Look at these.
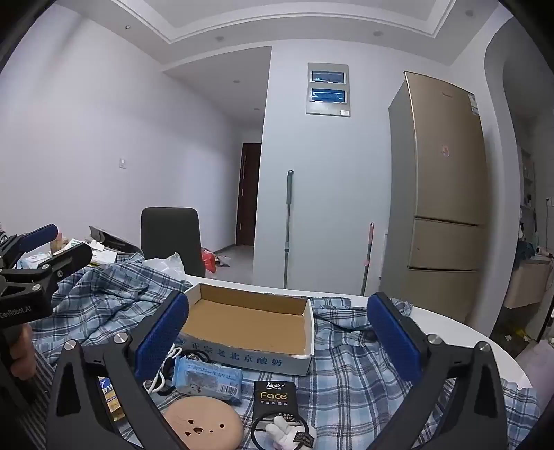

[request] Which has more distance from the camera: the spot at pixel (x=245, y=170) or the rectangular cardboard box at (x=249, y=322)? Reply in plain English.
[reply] Between the rectangular cardboard box at (x=249, y=322) and the spot at pixel (x=245, y=170), the one lying at greater depth is the spot at pixel (x=245, y=170).
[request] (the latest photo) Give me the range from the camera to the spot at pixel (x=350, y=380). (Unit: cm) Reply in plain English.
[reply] The spot at pixel (x=350, y=380) lies at roughly 22.0cm from the camera.
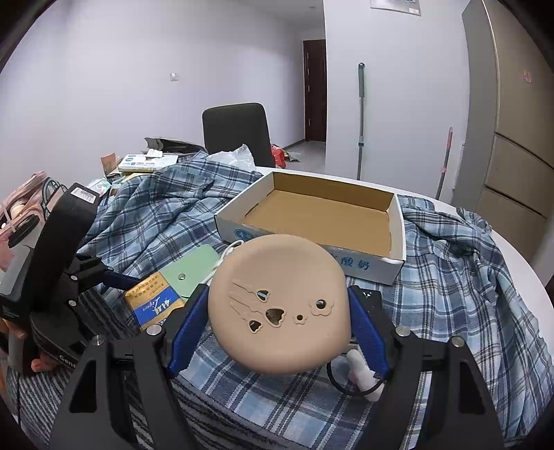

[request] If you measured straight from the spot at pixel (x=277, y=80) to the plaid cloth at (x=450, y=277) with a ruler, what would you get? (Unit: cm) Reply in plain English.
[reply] Measured in 3D, the distance from the spot at pixel (x=277, y=80) to the plaid cloth at (x=450, y=277) is 345.8cm.
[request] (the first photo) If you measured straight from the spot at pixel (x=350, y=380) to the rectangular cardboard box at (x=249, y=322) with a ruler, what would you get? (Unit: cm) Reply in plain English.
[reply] The segment joining the spot at pixel (x=350, y=380) and the rectangular cardboard box at (x=249, y=322) has a length of 21.7cm.
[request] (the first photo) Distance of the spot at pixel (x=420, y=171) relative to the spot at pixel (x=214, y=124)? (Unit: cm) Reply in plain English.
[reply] The real-world distance between the spot at pixel (x=214, y=124) and the spot at pixel (x=420, y=171) is approximately 312.6cm.
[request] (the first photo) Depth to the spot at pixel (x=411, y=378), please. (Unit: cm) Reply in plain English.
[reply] The range from the camera to the spot at pixel (x=411, y=378) is 5.6cm.
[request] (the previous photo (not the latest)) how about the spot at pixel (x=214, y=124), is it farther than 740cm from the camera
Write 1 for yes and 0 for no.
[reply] 0
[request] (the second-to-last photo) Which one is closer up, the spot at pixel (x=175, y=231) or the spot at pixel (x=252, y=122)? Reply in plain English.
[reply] Between the spot at pixel (x=252, y=122) and the spot at pixel (x=175, y=231), the nearer to the camera turns out to be the spot at pixel (x=175, y=231).
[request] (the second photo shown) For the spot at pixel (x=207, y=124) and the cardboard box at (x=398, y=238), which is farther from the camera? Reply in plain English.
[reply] Of the spot at pixel (x=207, y=124) and the cardboard box at (x=398, y=238), the camera is farther from the spot at pixel (x=207, y=124).
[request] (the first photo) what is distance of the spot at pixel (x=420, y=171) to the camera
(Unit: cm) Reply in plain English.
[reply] Relative to the camera, the spot at pixel (x=420, y=171) sits at a depth of 83.3cm.
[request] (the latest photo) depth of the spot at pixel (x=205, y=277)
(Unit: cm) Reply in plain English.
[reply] From the lens, the spot at pixel (x=205, y=277) is about 23.6cm away.
